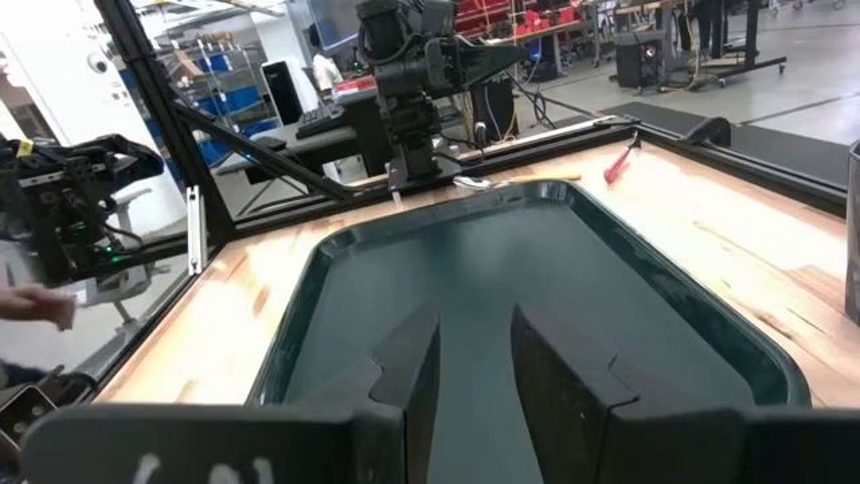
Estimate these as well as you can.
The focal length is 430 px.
1. Can you tell me the distance from the gripper's fingers to the tray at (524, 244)?
39 centimetres.
